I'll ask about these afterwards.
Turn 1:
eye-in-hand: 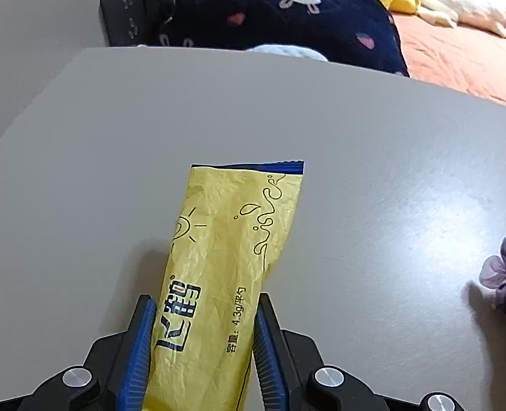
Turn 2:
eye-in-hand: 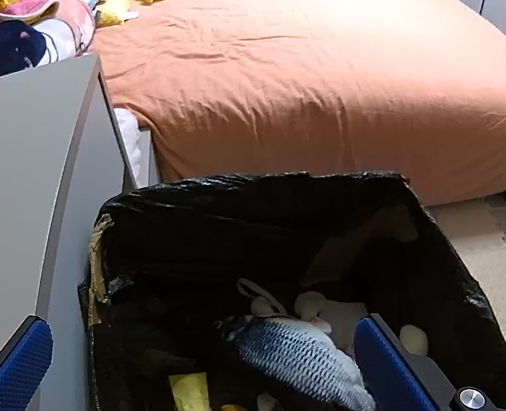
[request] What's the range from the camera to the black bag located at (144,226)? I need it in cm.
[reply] 32.5 cm
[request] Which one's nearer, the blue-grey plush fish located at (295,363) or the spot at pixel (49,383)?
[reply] the spot at pixel (49,383)
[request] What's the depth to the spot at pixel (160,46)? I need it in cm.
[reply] 98.4 cm
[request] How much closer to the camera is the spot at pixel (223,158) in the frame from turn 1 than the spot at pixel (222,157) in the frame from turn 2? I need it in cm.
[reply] 65.8 cm
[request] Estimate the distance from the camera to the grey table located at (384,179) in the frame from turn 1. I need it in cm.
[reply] 21.2 cm
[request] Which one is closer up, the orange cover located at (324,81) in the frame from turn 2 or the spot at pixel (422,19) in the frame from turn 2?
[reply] the orange cover located at (324,81) in the frame from turn 2
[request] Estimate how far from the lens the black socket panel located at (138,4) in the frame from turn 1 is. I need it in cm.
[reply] 38.5 cm
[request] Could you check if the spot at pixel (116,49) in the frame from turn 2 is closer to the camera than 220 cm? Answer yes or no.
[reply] yes
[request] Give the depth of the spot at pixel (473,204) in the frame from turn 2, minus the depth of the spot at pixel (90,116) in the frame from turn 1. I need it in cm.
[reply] 97.2 cm
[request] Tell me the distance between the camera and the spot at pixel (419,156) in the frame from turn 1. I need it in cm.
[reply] 22.7 cm
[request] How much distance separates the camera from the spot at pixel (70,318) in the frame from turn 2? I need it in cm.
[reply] 23.6 cm
